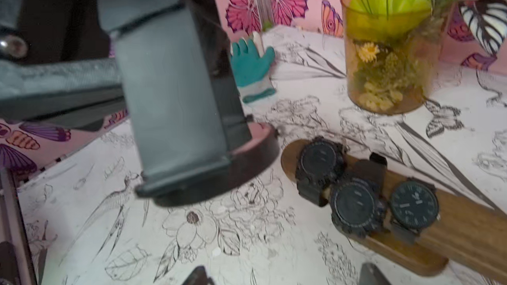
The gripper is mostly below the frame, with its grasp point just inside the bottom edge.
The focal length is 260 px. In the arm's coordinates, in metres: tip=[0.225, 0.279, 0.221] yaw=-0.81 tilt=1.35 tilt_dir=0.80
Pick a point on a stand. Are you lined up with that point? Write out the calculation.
Stand: at (484, 237)
Going straight down, the gripper lands at: (285, 281)
Gap right in the picture ≈ 0.141 m
Gap up in the picture ≈ 0.073 m
Picture right, in the arm's axes = (cos(yaw), sin(yaw)) = (cos(-0.81), sin(-0.81)) = (0.689, -0.724)
Picture up, in the arm's axes = (-sin(yaw), cos(yaw)) = (0.724, 0.689)
Move = gap right × picture right + gap up × picture up = 0.141 × (0.689, -0.724) + 0.073 × (0.724, 0.689) = (0.150, -0.052) m
Goal = tip + move = (0.225, 0.279) + (0.150, -0.052) = (0.375, 0.227) m
Length of the move = √(0.150² + (-0.052)²) = 0.159 m
Lined up (within 0.02 m)? 0.159 ≥ 0.02, so no
